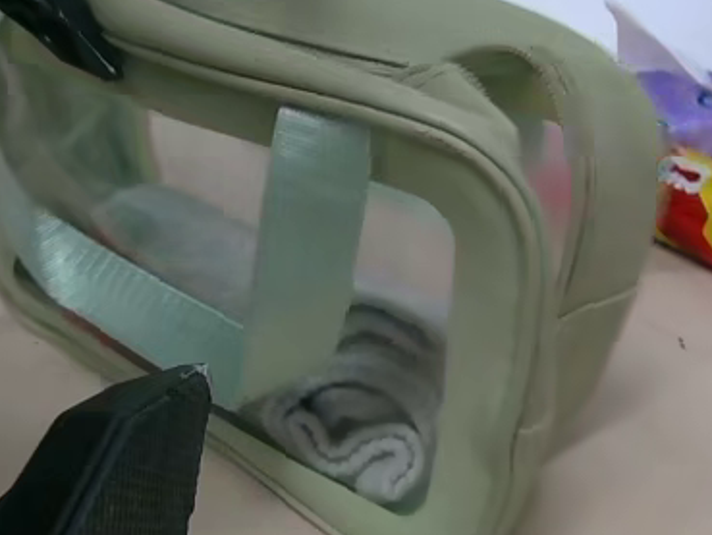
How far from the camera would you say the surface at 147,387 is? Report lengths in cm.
~9.0 cm
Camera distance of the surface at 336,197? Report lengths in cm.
~19.7 cm
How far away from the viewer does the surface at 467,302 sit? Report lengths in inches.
~7.5 in
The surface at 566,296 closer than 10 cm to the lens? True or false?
False
